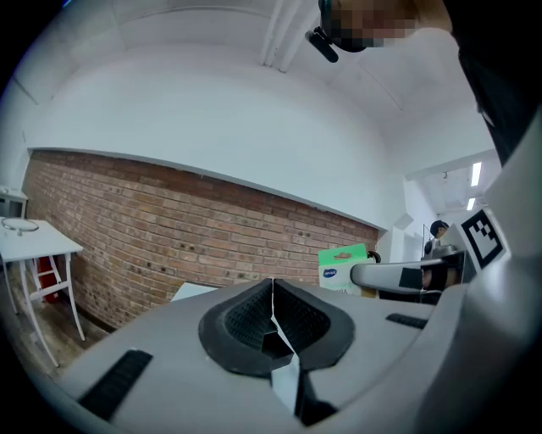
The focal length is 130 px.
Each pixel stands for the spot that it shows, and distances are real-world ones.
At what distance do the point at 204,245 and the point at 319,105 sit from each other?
5.032 feet

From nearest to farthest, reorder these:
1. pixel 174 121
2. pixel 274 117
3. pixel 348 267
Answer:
pixel 348 267 → pixel 174 121 → pixel 274 117

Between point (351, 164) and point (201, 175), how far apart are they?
1.231 meters

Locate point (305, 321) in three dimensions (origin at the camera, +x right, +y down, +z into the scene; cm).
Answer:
(2.2, 6.7, 6.6)

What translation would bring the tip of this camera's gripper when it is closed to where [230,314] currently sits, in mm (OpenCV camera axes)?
(-31, 3, -49)

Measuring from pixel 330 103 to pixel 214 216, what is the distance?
156.9 cm

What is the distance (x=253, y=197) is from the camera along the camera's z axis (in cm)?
83.6

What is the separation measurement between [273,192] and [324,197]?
373 millimetres

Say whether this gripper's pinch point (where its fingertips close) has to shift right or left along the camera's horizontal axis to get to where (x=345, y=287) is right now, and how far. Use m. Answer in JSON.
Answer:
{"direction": "right", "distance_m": 0.081}

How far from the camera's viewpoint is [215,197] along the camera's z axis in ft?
2.481

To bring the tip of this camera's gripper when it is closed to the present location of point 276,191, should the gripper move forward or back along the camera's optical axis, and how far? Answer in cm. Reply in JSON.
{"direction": "forward", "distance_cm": 67.3}

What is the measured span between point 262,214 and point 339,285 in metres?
0.733

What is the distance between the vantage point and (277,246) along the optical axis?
86.4 centimetres

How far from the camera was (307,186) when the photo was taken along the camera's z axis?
32.43 inches

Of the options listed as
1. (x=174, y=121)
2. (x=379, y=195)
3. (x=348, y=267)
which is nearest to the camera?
(x=348, y=267)

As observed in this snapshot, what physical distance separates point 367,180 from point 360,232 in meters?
0.546

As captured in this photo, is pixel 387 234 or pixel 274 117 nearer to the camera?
pixel 274 117

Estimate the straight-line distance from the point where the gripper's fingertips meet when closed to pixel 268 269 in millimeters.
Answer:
783

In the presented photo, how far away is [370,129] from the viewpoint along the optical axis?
125.9 cm

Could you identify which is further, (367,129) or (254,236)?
(367,129)

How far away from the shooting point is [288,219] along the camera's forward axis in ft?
2.977

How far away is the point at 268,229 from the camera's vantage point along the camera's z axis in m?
0.852

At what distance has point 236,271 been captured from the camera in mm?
761

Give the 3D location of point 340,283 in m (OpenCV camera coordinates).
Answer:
(0.085, 0.082, 0.134)

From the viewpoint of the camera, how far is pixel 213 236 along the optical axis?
736 mm

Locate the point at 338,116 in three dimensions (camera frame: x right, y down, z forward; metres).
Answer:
(0.693, -1.030, 1.026)
